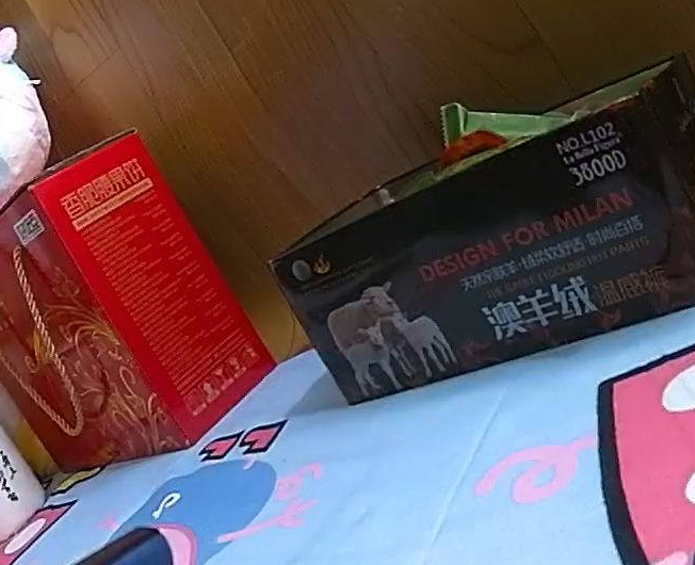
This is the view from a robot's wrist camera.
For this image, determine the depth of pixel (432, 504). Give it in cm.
~25.8 centimeters
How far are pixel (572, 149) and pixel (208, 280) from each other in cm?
~31.4 centimeters
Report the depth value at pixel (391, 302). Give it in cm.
~35.6 centimeters
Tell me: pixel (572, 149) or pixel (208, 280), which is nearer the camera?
pixel (572, 149)
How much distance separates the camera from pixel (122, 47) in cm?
~54.3 centimeters
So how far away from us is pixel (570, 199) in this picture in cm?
~29.3 centimeters
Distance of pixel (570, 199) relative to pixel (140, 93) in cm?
~36.7 centimeters
